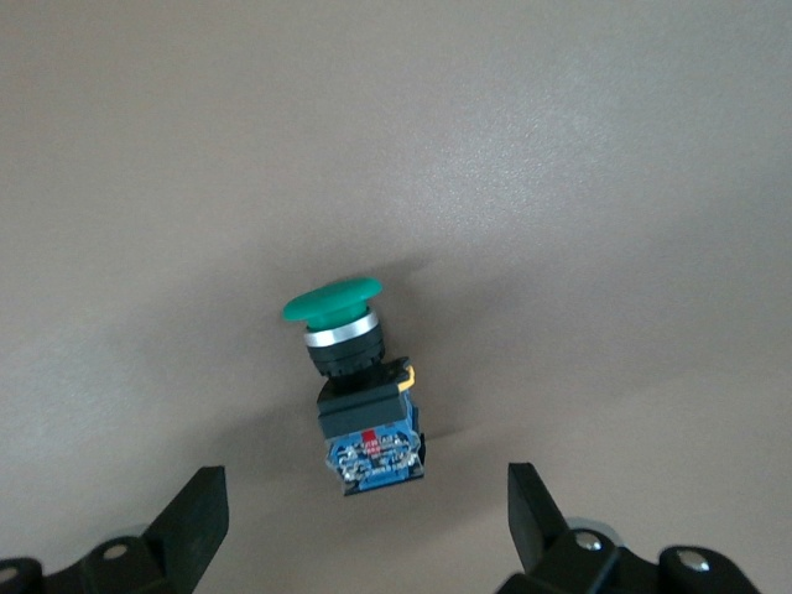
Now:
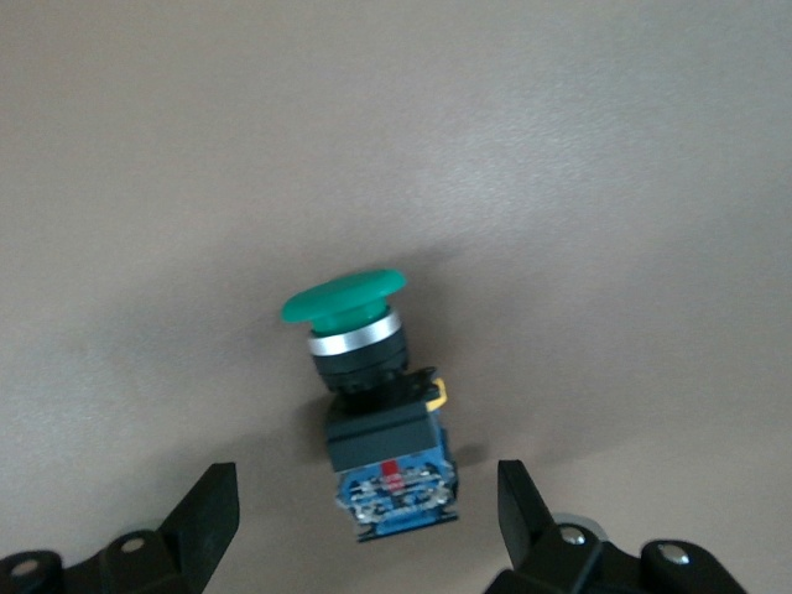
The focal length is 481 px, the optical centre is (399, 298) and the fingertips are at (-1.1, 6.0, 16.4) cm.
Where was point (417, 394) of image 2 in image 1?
[391, 377]
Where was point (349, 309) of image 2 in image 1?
[336, 310]
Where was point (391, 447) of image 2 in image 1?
[370, 419]
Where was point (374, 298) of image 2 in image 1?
[356, 301]
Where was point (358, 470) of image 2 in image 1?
[343, 438]
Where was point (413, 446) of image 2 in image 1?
[387, 418]
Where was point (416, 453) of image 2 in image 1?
[389, 424]
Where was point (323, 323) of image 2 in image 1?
[316, 321]
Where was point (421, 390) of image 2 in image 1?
[394, 374]
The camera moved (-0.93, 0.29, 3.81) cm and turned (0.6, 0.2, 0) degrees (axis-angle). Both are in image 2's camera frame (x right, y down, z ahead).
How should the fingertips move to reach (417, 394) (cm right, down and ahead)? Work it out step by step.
Same point in image 1: (391, 377)
Lens distortion: small
Corrected for the turn = (391, 377) rotated by (-0.6, -0.2, 0) degrees = (389, 382)
Shift in x = 389 - 417 = -28 px
Pixels from centre = 389 - 399 = -10 px
Depth = (focal length × move right - pixels from centre × move ahead) / shift = (481 × (-0.93) - (-10) × 3.81) / (-28) = (-447.33 - (-38.1)) / (-28) = -409.23 / (-28) = 14.6 cm
Right of the camera = (x - centre x) × depth / focal length = (417 - 399) × 14.6 / 481 = 0.5 cm
Down from the camera = (y - centre y) × depth / focal length = (394 - 298) × 14.6 / 481 = 2.9 cm
From the fingertips = (right, down, depth) - fingertips = (0.5, 2.9, 14.6) - (-1.1, 6.0, 16.4) = (1.6, -3.1, -1.8) cm
Would closing now pinch that exact spot? no
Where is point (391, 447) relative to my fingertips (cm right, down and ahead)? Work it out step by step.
Same point in image 1: (370, 419)
Lens distortion: small
Corrected for the turn = (370, 419) rotated by (-0.6, -0.2, 0) degrees = (368, 424)
Shift in x = 368 - 391 = -23 px
Pixels from centre = 368 - 399 = -31 px
Depth = (focal length × move right - pixels from centre × move ahead) / shift = (481 × (-0.93) - (-31) × 3.81) / (-23) = (-447.33 - (-118.11)) / (-23) = -329.22 / (-23) = 14.3 cm
Right of the camera = (x - centre x) × depth / focal length = (391 - 399) × 14.3 / 481 = -0.2 cm
Down from the camera = (y - centre y) × depth / focal length = (447 - 298) × 14.3 / 481 = 4.4 cm
From the fingertips = (right, down, depth) - fingertips = (-0.2, 4.4, 14.3) - (-1.1, 6.0, 16.4) = (0.9, -1.6, -2.1) cm
Would closing now pinch that exact spot? maybe
